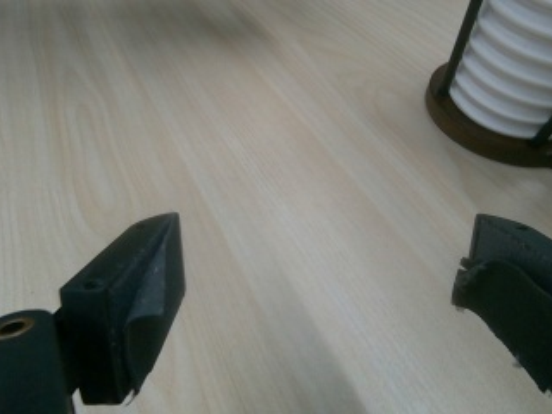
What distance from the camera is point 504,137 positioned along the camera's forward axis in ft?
0.700

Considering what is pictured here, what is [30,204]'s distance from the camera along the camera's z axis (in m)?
0.191

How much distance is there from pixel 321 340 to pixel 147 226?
0.097 meters

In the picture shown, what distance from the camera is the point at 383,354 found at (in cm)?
15.2

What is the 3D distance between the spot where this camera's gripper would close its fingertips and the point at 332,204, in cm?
8.8

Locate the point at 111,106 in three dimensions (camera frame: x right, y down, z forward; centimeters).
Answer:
(-10.4, -6.4, 23.9)

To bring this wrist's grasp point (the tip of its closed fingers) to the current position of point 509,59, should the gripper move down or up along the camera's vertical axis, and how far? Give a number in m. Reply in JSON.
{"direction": "up", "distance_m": 0.083}

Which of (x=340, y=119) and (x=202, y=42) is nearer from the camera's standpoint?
(x=340, y=119)

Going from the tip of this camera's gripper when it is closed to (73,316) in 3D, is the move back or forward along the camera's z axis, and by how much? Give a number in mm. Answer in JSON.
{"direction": "back", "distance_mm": 48}

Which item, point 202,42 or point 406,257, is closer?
point 406,257

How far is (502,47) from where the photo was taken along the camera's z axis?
0.615 feet

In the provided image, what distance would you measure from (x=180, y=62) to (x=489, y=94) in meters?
0.203

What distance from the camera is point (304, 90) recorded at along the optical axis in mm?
256

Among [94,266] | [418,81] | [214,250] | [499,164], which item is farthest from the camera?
[418,81]

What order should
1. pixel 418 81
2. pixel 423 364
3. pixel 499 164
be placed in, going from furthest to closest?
pixel 418 81, pixel 499 164, pixel 423 364

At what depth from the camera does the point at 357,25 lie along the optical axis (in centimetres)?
31.1

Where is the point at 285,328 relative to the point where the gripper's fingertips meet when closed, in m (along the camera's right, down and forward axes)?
(-0.009, 0.045, 0.046)

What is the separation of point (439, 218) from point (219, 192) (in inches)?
4.57

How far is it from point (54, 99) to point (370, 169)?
0.662 ft

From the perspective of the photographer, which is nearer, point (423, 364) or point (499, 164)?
point (423, 364)

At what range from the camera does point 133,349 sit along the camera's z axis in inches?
2.68

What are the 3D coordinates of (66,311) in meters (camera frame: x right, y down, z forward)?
(-0.035, 0.018, 0.064)

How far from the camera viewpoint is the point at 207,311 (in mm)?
161

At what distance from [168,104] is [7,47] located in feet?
0.448

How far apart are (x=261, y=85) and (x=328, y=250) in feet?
0.443

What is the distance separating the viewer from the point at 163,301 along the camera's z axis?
0.251 ft

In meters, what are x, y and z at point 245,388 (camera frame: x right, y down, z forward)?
(-0.011, 0.070, 0.143)
